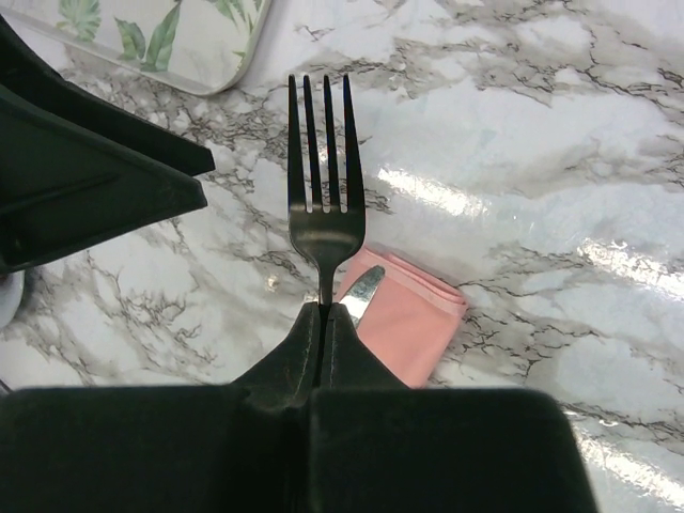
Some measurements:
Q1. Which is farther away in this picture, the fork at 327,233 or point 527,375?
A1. Looks like point 527,375.

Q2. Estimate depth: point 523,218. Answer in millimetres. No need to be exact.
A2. The depth is 267 mm.

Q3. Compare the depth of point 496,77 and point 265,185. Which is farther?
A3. Point 265,185 is deeper.

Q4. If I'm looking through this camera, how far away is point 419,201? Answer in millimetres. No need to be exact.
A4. Looks like 294 mm.

